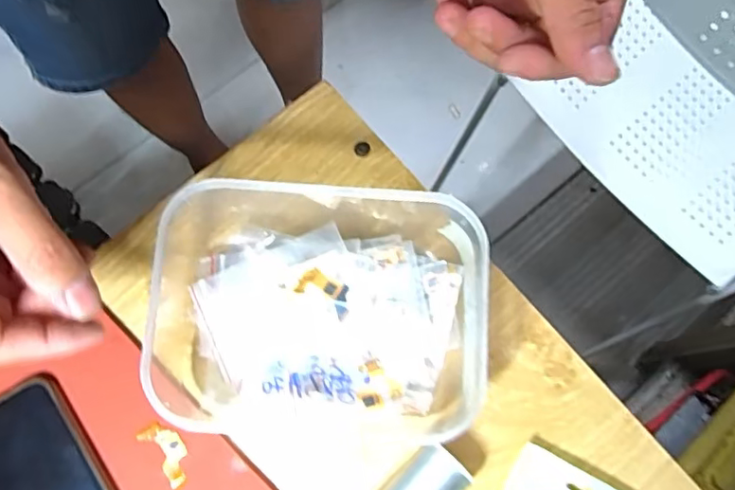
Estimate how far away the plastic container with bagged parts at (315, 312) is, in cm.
32.7
